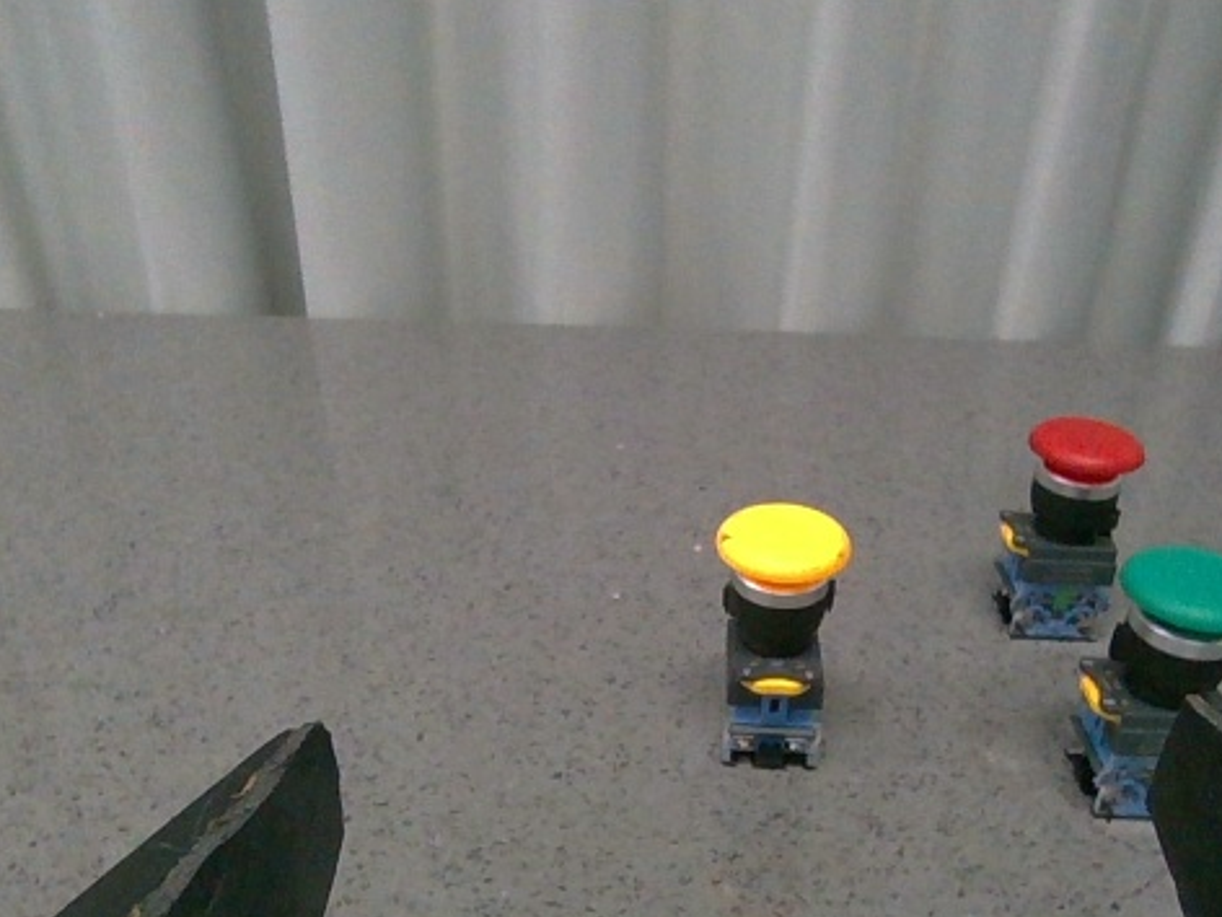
**If this photo were turned upside down, which would then appear higher in it: the red-capped button near (1093, 452) or the green-capped button near (1192, 591)?
(A) the red-capped button
(B) the green-capped button**
(B)

**If you walked around to the far side and faced the camera, would the yellow button near (772, 542) be on your left or right relative to the green-capped button near (1192, 591)?
(A) right
(B) left**
(A)

**If a curtain were drawn across the photo starting from the right edge, would the red-capped button near (1093, 452) be hidden before the centre is?
(A) yes
(B) no**
(A)

**If x increases rightward in the image, is the image x of the yellow button near (772, 542) minus the image x of the red-capped button near (1093, 452) positive or negative?
(A) negative
(B) positive**
(A)

**Would pulling the green-capped button near (1192, 591) to the right bring it closer to the centre of the photo?
(A) yes
(B) no**
(B)

